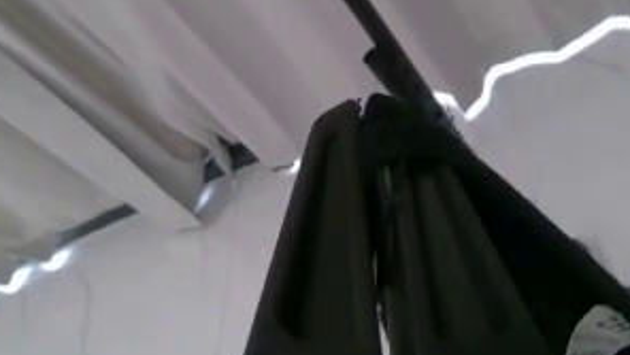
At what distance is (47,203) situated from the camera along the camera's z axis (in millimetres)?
2025

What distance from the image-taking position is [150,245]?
1.978m

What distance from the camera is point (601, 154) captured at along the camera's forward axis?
4.502 ft

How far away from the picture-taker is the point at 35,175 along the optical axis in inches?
75.86

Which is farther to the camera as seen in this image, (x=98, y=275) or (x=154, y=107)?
(x=98, y=275)

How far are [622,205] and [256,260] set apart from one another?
33.23 inches

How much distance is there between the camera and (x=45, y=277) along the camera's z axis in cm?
217.6

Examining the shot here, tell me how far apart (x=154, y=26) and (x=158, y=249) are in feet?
2.314

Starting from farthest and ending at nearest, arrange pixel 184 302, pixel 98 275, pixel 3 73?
pixel 98 275 > pixel 184 302 > pixel 3 73

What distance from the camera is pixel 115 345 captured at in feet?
5.988

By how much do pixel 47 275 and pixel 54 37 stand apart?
2.960ft

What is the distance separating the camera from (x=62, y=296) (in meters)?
2.074

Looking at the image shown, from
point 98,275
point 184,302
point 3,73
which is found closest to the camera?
point 3,73

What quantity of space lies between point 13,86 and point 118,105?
25.2 centimetres

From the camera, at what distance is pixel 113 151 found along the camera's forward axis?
5.701 feet

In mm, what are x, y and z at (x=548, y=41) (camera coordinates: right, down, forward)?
(529, -309, 1555)

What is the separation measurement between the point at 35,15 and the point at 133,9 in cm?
25.4

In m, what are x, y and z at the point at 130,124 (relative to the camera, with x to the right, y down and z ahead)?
(-0.469, -0.137, 1.762)

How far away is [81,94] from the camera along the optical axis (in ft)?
5.419

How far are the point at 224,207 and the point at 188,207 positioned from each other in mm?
106

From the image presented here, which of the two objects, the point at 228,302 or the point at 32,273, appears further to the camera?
the point at 32,273

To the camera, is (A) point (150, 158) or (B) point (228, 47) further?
(A) point (150, 158)

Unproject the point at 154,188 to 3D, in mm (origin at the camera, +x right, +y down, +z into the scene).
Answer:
(-422, 28, 1827)
